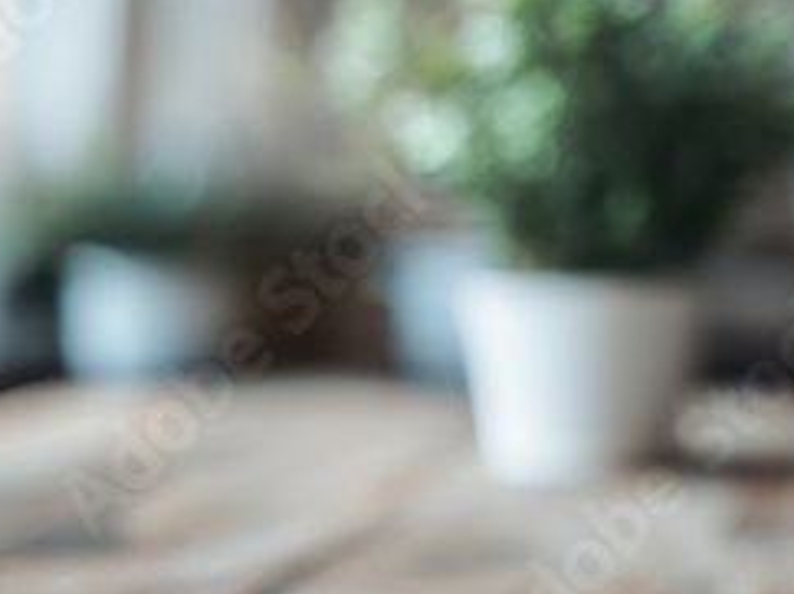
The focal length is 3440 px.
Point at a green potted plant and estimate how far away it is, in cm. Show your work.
Location: (155, 260)
Edges: (37, 277), (339, 214)
Size in the image = sqrt((339 - 37)**2 + (277 - 214)**2) = 309 px
Real size ~ 16.2 cm
Distance = focal length * real size / size in the image = 3440 * 16.2 / 309 = 180.3 cm
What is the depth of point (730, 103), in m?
1.100
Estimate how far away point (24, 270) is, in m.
1.894
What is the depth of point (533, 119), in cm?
107.2
